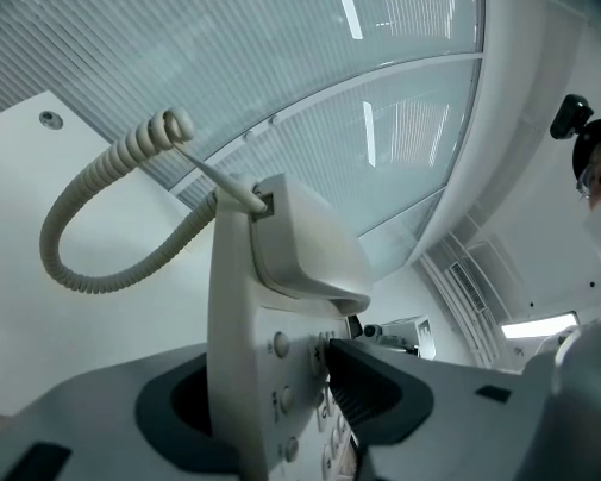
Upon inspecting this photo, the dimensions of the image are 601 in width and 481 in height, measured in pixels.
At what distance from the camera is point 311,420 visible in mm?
62

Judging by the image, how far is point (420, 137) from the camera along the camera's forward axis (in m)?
0.79

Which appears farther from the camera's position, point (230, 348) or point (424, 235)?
point (424, 235)

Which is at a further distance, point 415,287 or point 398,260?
point 415,287

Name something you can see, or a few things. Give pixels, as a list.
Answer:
- glass wall (360, 26)

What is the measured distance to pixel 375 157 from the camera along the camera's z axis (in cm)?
79.6

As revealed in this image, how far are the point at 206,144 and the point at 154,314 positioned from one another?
47.2 centimetres

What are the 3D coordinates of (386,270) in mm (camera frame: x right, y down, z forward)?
(1411, 479, 2780)

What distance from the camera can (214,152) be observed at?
0.49 meters

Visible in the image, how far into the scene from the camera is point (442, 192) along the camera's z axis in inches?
53.85

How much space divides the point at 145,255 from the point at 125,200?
0.14 m

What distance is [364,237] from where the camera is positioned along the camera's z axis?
141.5 centimetres

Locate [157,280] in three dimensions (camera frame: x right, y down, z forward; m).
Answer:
(-0.294, 0.077, 0.300)

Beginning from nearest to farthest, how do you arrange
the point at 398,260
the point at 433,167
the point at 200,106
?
the point at 200,106 < the point at 433,167 < the point at 398,260

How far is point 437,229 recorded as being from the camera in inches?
85.41

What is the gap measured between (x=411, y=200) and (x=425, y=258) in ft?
7.38

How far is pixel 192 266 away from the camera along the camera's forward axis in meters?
0.43

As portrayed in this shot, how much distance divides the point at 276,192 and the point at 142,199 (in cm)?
48.3
